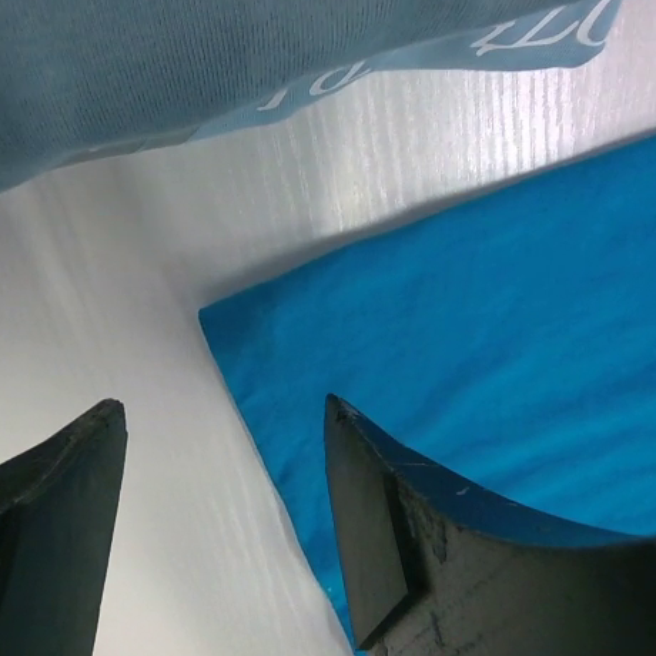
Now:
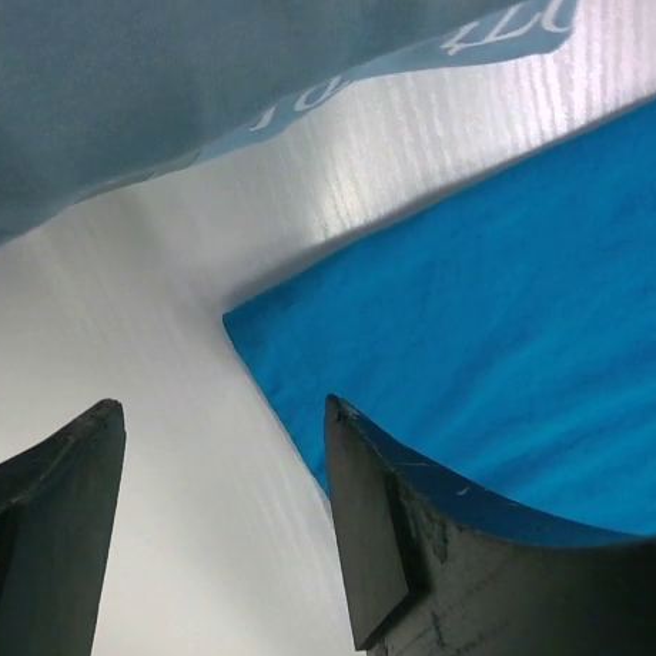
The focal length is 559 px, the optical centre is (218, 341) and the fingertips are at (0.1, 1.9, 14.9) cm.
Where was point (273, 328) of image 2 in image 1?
[251, 329]
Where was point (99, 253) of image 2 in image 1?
[71, 231]
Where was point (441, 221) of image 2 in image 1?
[438, 232]
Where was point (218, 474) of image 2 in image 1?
[176, 478]
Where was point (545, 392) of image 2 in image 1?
[515, 417]
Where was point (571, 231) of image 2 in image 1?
[563, 256]
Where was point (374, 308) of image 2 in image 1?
[358, 317]
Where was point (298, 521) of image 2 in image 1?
[252, 529]
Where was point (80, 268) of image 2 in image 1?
[56, 249]
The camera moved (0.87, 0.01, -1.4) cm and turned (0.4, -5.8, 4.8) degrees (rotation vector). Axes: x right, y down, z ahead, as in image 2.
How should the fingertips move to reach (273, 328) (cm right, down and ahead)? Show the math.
Match in image 1: (251, 329)
Lens distortion: small
Without the rotation = (251, 329) rotated by (-0.4, 5.8, -4.8) degrees = (307, 328)
Parallax in x = 307 - 273 = 34 px
Pixels from centre = 307 - 218 = 89 px
Depth = (focal length · move right - pixels from centre · move ahead) / parallax = (559 · 0.87 - 89 · (-1.4)) / 34 = (486.33 - (-124.6)) / 34 = 610.93 / 34 = 18.0 cm
Right of the camera = (x - centre x) · depth / focal length = (273 - 218) · 18.0 / 559 = 1.8 cm
Down from the camera = (y - centre y) · depth / focal length = (328 - 341) · 18.0 / 559 = -0.4 cm
Offset = (right, down, depth) - fingertips = (1.8, -0.4, 18.0) - (0.1, 1.9, 14.9) = (1.7, -2.3, 3.1) cm
Between the fingers? no
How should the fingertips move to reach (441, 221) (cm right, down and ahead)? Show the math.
Match in image 1: (438, 232)
Lens distortion: small
Without the rotation = (438, 232) rotated by (-0.4, 5.8, -4.8) degrees = (495, 210)
Parallax in x = 495 - 441 = 54 px
Pixels from centre = 495 - 218 = 277 px
Depth = (focal length · move right - pixels from centre · move ahead) / parallax = (559 · 0.87 - 277 · (-1.4)) / 54 = (486.33 - (-387.8)) / 54 = 874.13 / 54 = 16.2 cm
Right of the camera = (x - centre x) · depth / focal length = (441 - 218) · 16.2 / 559 = 6.5 cm
Down from the camera = (y - centre y) · depth / focal length = (221 - 341) · 16.2 / 559 = -3.5 cm
Offset = (right, down, depth) - fingertips = (6.5, -3.5, 16.2) - (0.1, 1.9, 14.9) = (6.4, -5.4, 1.3) cm
Between the fingers? no
